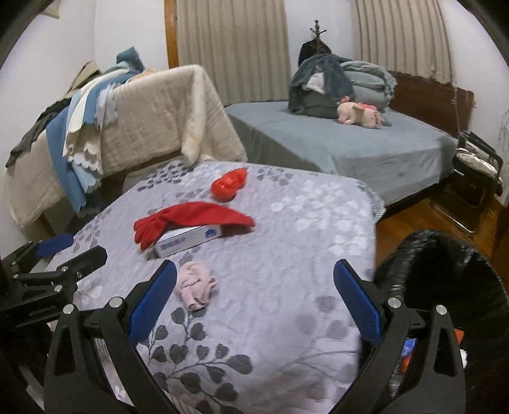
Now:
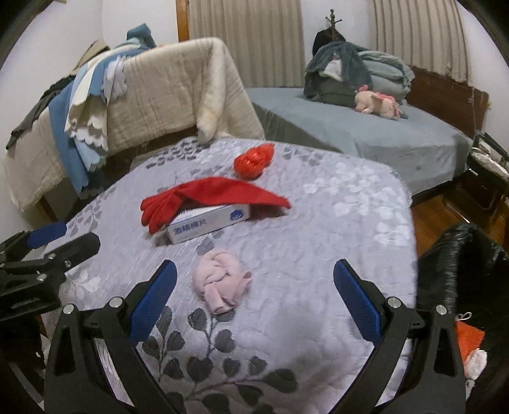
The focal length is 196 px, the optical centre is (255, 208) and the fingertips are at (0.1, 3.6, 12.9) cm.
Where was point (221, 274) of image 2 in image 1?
[194, 280]
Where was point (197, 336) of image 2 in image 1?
[177, 328]
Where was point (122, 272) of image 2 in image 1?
[119, 282]
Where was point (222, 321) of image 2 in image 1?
[197, 316]
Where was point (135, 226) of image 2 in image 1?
[129, 244]
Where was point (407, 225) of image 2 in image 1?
[366, 236]
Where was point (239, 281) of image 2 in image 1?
[205, 285]
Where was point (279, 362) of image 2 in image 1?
[239, 349]
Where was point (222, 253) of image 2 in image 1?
[196, 264]
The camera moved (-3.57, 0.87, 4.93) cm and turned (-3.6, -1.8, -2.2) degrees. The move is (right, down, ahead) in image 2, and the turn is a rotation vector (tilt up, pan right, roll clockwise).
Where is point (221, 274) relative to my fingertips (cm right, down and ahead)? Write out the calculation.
In image 1: (194, 280)
Lens distortion: too large to triangulate
Depth by eye ≈ 16.1 cm
Right of the camera ≈ -2.9 cm
Down from the camera ≈ 5.7 cm
From the fingertips = (right, down, depth) - fingertips = (-2.9, 5.7, 16.1) - (0.1, 3.6, 12.9) = (-3.0, 2.1, 3.2) cm
Between the fingers? no
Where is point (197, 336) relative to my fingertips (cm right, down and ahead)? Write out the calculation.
In image 1: (177, 328)
Lens distortion: too large to triangulate
Depth by eye ≈ 13.9 cm
Right of the camera ≈ -5.1 cm
Down from the camera ≈ 11.2 cm
From the fingertips = (right, down, depth) - fingertips = (-5.1, 11.2, 13.9) - (0.1, 3.6, 12.9) = (-5.2, 7.6, 1.0) cm
Between the fingers? no
